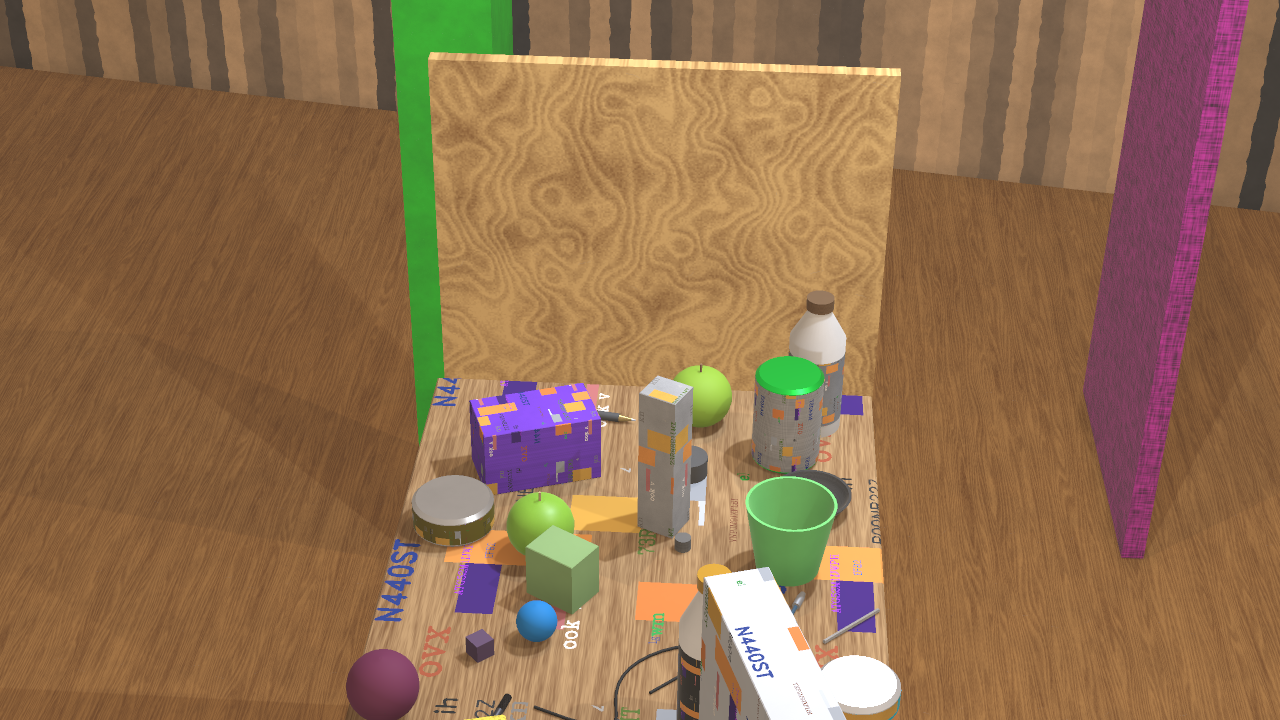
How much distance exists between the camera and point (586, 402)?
210.8 centimetres

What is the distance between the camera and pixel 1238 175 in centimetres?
451.8

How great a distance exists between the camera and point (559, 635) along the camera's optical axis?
190.6 centimetres

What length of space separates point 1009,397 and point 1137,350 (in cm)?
51.9

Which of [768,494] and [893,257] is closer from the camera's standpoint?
[768,494]

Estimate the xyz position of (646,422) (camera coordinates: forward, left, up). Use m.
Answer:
(1.975, -0.007, -0.063)

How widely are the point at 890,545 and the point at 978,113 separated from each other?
1.466 metres

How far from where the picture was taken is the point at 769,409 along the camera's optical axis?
82.34 inches

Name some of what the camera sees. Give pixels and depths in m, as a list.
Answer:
- box (664, 456): 1.985 m

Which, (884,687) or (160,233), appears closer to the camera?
(884,687)

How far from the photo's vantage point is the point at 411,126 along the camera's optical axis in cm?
296.1

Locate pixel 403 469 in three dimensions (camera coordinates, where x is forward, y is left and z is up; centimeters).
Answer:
(366.3, 44.1, -20.4)

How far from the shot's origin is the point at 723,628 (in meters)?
1.608

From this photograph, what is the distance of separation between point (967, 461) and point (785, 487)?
1.771 metres

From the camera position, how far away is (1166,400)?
327.5 centimetres

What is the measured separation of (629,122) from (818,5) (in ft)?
7.972

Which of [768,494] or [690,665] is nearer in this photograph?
[690,665]

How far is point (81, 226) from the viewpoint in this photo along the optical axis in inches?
174.49
